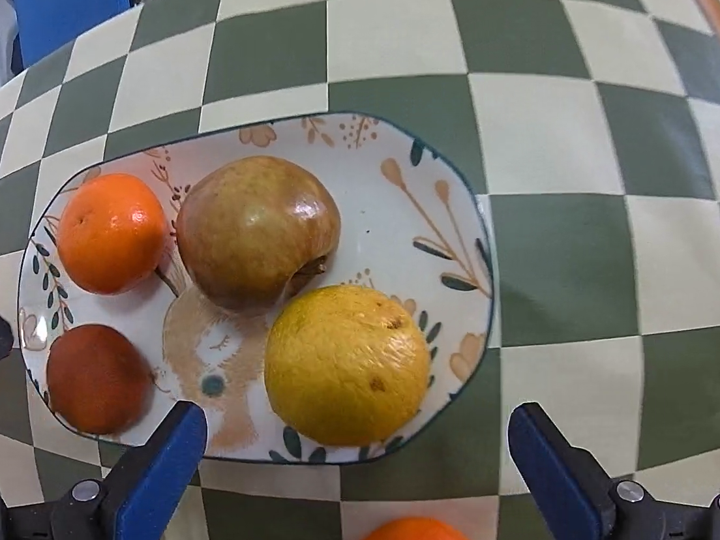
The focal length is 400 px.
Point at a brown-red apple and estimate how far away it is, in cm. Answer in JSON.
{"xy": [257, 233], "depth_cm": 13.5}
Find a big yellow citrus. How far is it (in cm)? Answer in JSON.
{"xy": [349, 366], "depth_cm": 12.6}
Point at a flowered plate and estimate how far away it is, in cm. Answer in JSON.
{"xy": [411, 216], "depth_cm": 18.1}
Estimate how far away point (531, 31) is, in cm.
19.3
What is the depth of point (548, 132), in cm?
18.7
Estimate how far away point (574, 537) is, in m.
0.066
